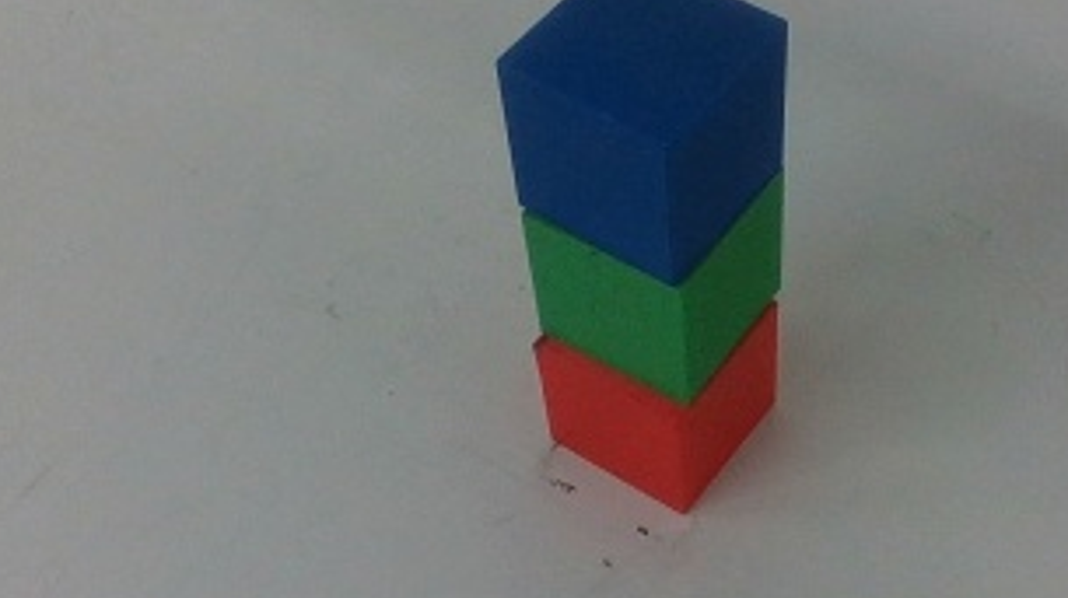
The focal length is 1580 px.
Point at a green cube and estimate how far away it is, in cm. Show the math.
Location: (656, 330)
Opposite edges: (541, 317), (780, 280)
Apparent span = √((780 − 541)² + (317 − 280)²) = 242 px
Actual span ≈ 6.6 cm
Depth = focal length × actual span ÷ apparent span = 1580 × 6.6 ÷ 242 = 43.1 cm
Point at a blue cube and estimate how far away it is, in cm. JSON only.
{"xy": [639, 82], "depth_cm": 36.2}
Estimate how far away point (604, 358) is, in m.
0.433
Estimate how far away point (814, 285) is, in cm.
52.1
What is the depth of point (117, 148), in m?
0.566
